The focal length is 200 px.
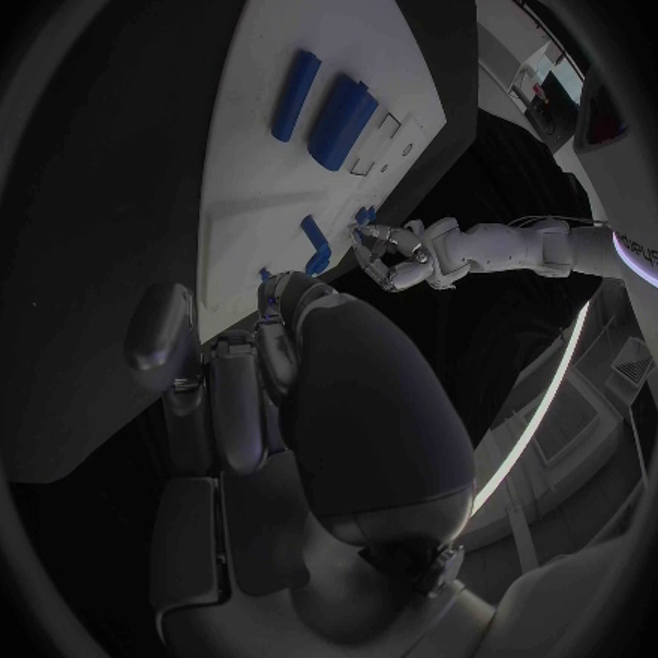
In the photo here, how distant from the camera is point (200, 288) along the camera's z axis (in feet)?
0.55

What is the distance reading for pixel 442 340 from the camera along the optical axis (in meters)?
0.91

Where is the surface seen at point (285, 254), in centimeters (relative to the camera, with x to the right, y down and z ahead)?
(-5.6, -7.8, 25.3)

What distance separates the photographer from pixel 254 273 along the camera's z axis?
0.23m

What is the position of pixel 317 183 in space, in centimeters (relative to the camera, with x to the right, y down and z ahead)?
(-1.2, -12.2, 19.1)

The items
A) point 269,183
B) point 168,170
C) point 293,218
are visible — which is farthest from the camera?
point 293,218

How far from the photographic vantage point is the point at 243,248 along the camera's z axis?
0.17m

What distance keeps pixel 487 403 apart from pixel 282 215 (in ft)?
4.28

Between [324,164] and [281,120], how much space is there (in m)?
0.05

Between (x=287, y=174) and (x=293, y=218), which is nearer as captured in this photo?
(x=287, y=174)

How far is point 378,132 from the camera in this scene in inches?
6.16

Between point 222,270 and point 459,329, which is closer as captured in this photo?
point 222,270

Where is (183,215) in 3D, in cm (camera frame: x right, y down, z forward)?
(-9.5, -6.0, 10.3)

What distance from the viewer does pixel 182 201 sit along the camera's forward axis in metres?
0.10

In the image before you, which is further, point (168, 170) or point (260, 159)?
point (260, 159)

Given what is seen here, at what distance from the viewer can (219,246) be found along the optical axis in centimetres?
14.5

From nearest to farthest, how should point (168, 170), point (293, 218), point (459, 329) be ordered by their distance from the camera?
point (168, 170), point (293, 218), point (459, 329)

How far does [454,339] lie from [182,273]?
1065mm

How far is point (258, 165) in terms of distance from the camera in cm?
12.0

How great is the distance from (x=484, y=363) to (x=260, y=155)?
1215 millimetres

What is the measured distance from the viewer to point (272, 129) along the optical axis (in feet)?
0.32

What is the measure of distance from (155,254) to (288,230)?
5.41 inches

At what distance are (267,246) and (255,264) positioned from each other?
2.3 cm
